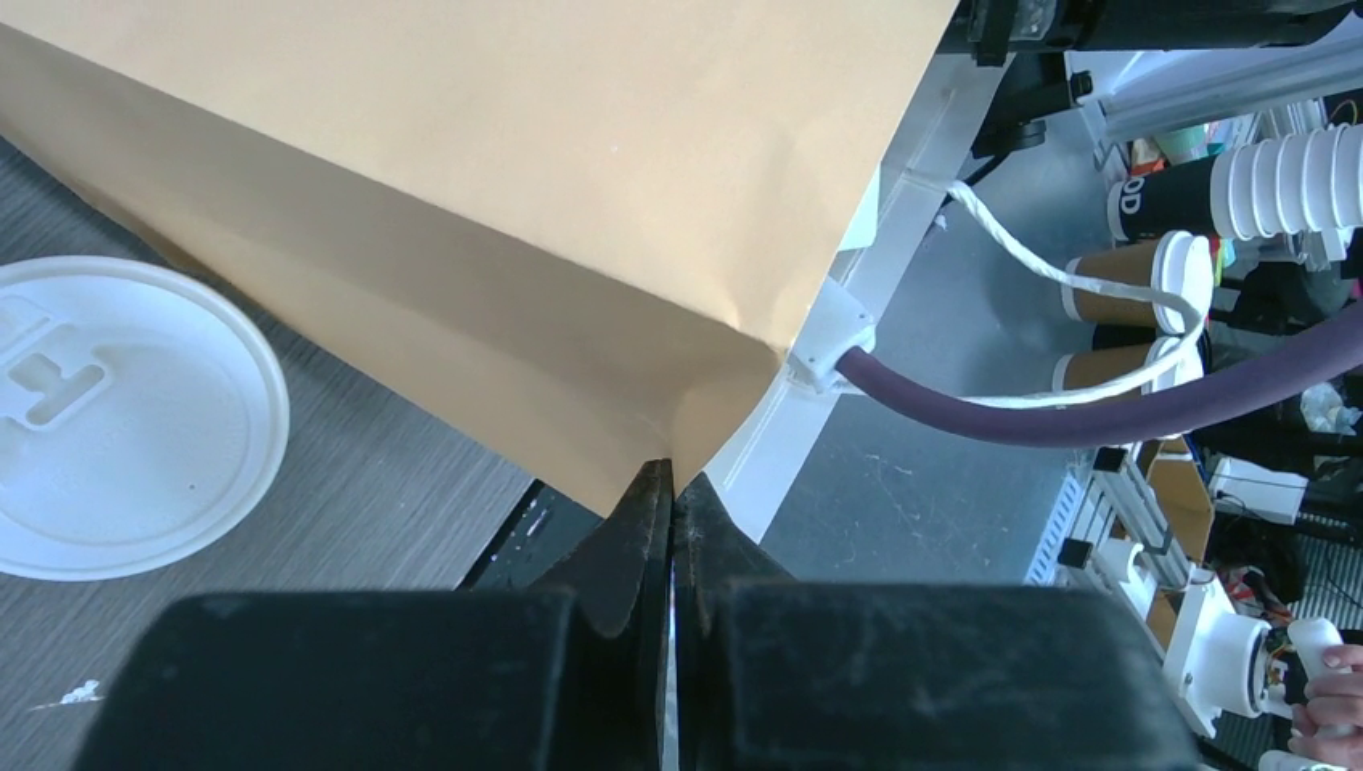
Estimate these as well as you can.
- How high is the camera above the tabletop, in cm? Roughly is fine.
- around 34 centimeters
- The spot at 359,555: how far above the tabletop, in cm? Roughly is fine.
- around 0 centimeters
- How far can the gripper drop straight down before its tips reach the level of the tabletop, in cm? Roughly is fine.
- around 22 centimeters
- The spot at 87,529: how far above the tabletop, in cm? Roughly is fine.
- around 10 centimeters
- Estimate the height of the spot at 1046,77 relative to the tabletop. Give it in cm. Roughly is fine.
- around 14 centimeters
